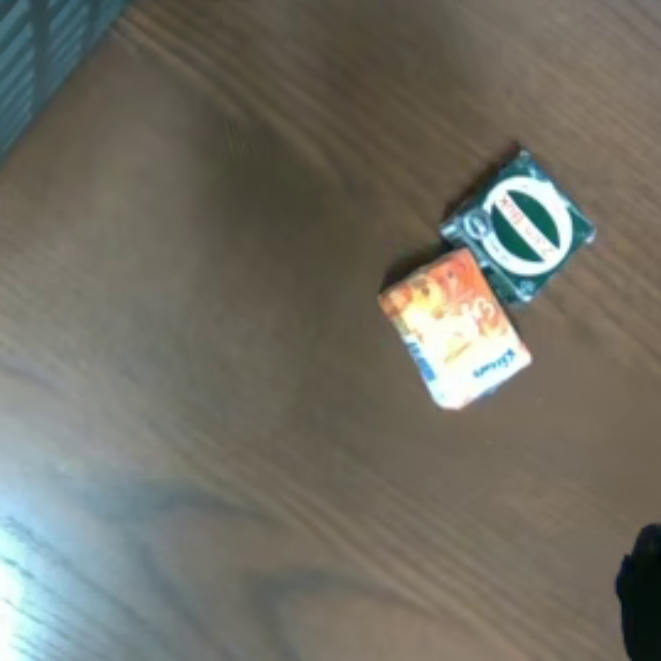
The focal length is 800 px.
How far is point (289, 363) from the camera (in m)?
0.445
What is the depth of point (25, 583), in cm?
41.0
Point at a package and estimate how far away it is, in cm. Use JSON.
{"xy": [445, 312], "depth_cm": 42.8}
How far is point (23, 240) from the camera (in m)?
0.430
